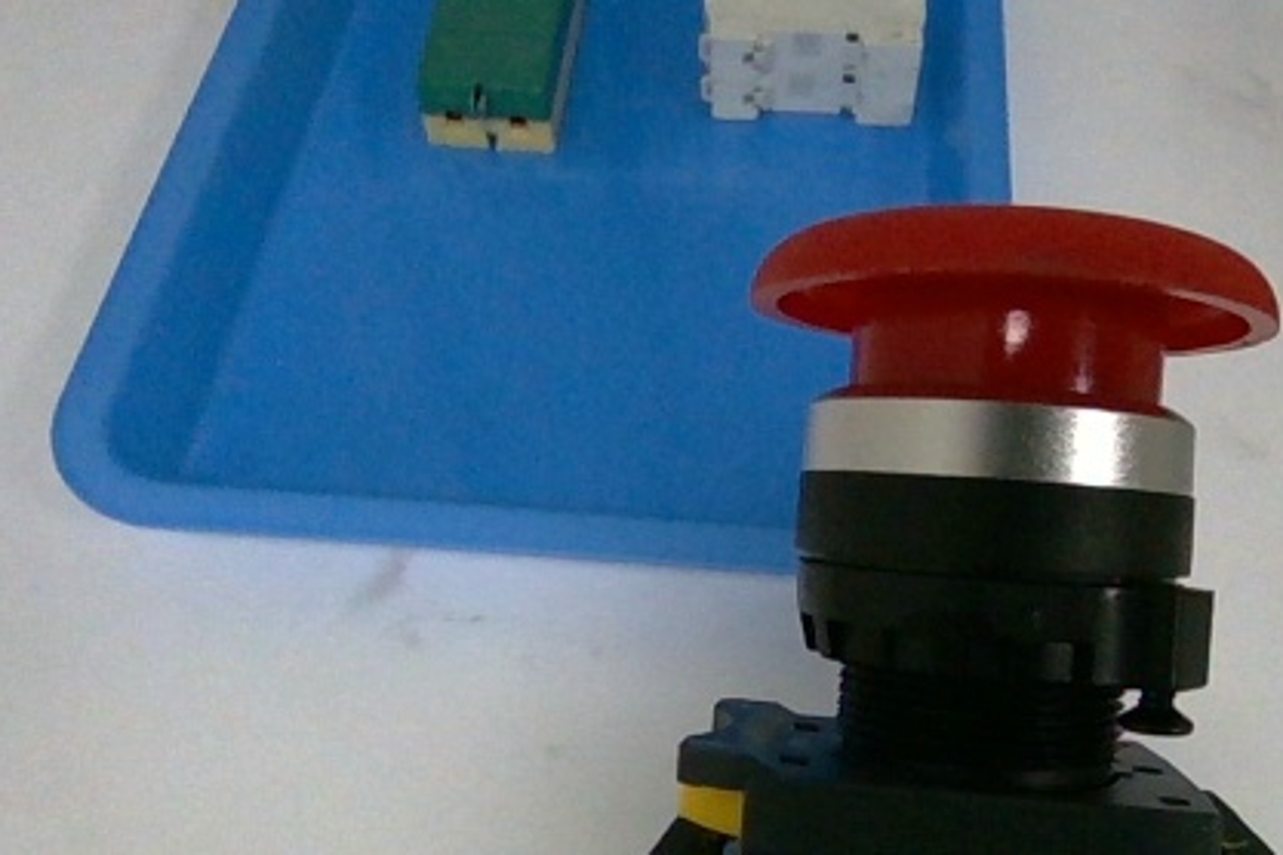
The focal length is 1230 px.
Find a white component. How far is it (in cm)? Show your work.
Location: (813, 29)
Opposite edges: (706, 18), (925, 26)
Span in pixels = √((925 - 706)² + (26 - 18)²) = 219 px
Physical span ≈ 7.5 cm
Distance from the camera = focal length · physical span / span in pixels = 1230 · 7.5 / 219 = 42.1 cm
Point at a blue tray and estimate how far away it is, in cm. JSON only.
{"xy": [383, 336], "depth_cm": 38.4}
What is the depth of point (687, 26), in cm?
46.6
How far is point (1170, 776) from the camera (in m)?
0.083
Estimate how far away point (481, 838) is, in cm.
30.8
